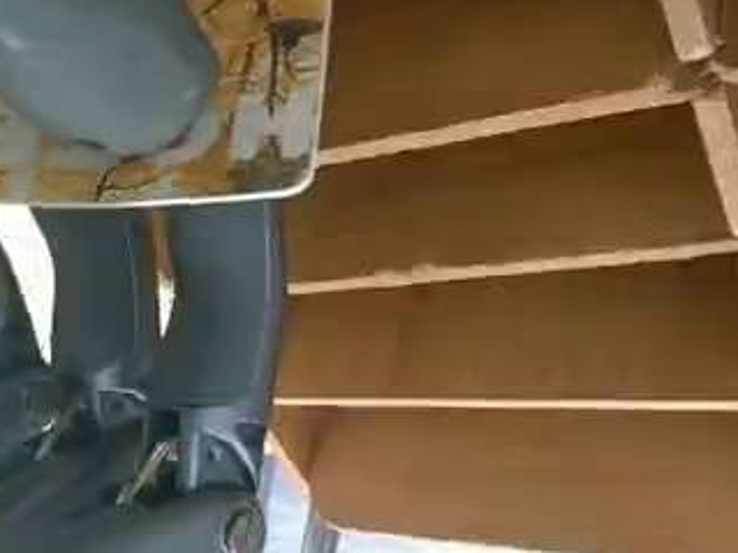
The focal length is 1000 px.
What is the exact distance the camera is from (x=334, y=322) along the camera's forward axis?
19.9 centimetres

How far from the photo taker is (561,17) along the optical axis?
14.2cm

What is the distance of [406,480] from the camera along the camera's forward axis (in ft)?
0.666

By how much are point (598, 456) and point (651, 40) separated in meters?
0.082

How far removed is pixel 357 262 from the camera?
17.1cm

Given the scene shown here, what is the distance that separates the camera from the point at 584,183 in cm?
15.7

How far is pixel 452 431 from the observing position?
0.667ft

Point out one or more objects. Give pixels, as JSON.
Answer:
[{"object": "card", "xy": [244, 59]}]

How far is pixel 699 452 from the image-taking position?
17.9 centimetres

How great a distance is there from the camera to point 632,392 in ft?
0.532

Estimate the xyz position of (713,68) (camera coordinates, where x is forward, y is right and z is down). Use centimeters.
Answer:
(12.6, 3.9, -2.4)

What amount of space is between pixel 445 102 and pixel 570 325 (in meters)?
0.049

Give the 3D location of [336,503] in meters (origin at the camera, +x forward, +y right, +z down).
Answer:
(0.209, -0.007, 0.047)

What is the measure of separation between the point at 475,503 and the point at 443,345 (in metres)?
0.033
